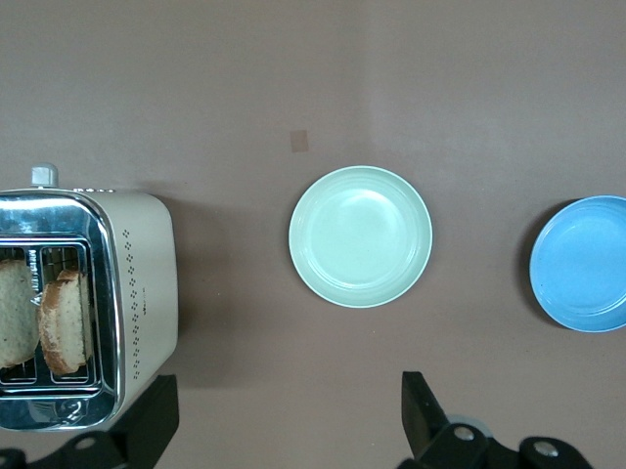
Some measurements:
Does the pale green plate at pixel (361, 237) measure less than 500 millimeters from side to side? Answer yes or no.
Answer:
yes
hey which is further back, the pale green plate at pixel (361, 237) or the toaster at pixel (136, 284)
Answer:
pale green plate
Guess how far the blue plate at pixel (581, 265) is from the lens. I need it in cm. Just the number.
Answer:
54.5
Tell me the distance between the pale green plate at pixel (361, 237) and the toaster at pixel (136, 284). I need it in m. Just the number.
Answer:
0.296
